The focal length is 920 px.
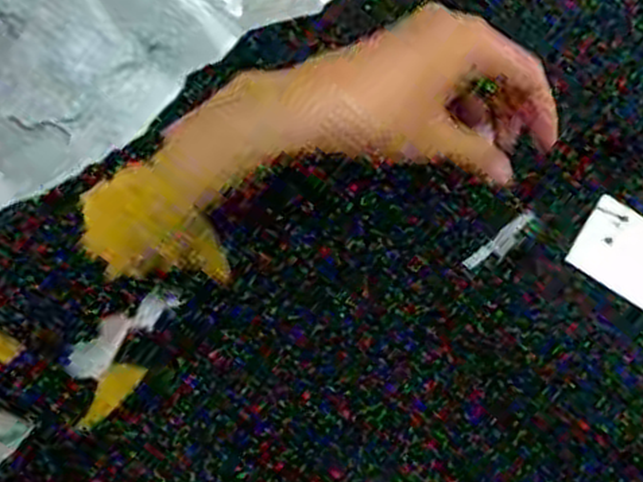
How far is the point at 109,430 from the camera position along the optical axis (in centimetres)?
41.1

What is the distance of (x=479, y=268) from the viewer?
42.9cm

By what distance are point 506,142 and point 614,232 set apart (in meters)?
0.063

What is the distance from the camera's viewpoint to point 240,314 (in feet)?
1.374

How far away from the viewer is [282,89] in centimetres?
38.1

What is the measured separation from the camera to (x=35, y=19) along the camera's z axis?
2.608ft

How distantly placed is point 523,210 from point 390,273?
68 millimetres

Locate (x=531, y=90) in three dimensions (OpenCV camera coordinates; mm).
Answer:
(95, -67, 415)

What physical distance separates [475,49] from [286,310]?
0.144 meters

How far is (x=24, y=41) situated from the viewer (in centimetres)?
79.9

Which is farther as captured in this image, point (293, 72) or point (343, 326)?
point (343, 326)

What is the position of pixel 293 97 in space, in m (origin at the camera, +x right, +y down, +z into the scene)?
(-0.011, -0.059, 0.384)

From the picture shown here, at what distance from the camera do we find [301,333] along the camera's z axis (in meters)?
0.430

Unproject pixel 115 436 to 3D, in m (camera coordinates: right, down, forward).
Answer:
(-0.092, 0.088, 0.413)

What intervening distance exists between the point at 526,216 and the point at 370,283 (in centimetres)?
7.8

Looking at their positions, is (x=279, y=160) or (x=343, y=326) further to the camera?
(x=343, y=326)

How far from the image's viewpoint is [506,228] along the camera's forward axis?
0.422 metres

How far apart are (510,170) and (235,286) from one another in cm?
13.5

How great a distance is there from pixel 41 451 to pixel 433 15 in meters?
0.252

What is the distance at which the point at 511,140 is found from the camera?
1.376 ft
